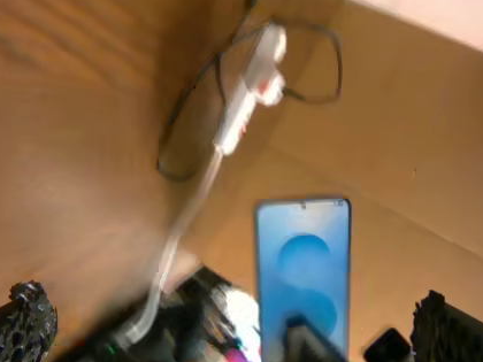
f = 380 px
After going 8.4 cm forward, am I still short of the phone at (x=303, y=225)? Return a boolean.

true

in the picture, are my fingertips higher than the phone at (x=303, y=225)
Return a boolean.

false

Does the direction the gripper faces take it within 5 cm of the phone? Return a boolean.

false

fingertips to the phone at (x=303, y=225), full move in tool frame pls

5.3 cm right, 8.3 cm down and 17.6 cm forward

